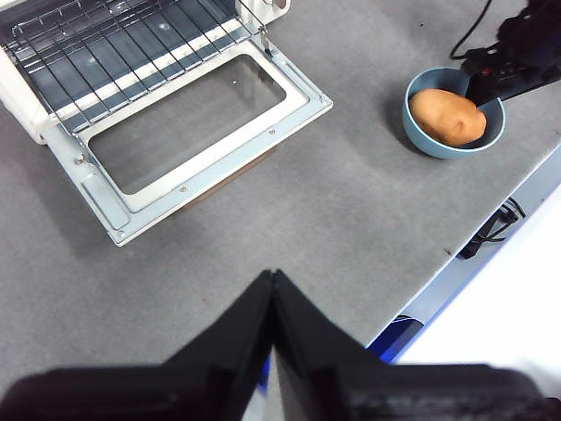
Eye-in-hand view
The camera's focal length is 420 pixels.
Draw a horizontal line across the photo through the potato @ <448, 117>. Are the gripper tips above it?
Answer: no
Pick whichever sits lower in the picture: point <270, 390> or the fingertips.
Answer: point <270, 390>
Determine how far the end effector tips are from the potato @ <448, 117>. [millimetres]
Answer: 436
